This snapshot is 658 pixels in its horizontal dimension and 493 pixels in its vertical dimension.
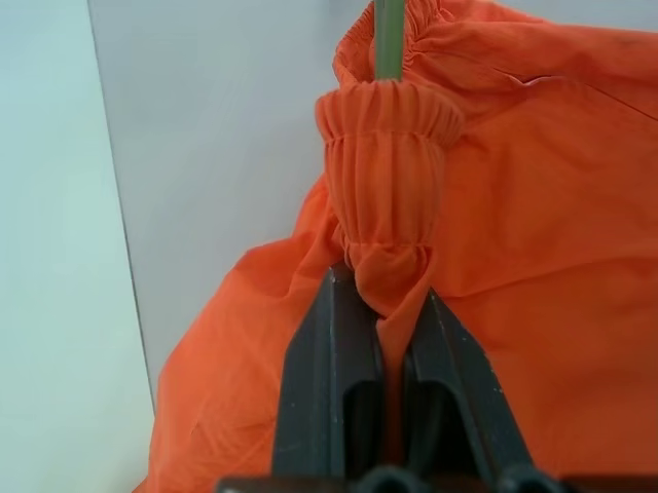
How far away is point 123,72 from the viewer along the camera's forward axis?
1.111 ft

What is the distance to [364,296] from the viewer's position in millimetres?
70

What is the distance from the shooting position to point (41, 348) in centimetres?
29.3

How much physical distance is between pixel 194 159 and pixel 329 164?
0.800 ft

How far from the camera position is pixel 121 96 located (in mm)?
332

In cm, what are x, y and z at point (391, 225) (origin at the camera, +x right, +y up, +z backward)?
(1.1, 0.4, -7.0)

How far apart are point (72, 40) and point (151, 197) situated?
201mm

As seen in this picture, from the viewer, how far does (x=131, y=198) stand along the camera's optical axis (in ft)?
0.99

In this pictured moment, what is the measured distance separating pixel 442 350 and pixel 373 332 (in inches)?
0.45

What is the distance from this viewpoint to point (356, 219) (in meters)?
0.07

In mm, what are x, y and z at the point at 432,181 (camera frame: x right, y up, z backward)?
(18, 12, -69)

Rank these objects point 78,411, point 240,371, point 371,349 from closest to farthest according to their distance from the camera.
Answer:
point 371,349 → point 240,371 → point 78,411

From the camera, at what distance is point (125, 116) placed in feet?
1.07

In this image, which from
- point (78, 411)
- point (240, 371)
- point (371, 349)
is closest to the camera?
point (371, 349)

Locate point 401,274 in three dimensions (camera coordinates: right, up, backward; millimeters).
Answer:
(13, -5, -70)

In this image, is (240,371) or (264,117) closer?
(240,371)

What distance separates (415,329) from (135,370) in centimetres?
25.2

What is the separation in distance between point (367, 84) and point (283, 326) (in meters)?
0.06

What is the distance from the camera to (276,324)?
0.10 metres

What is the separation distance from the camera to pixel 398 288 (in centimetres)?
7.0

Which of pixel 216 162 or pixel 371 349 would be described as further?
pixel 216 162

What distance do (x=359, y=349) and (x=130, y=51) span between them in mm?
378

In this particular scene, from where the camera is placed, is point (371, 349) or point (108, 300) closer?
point (371, 349)
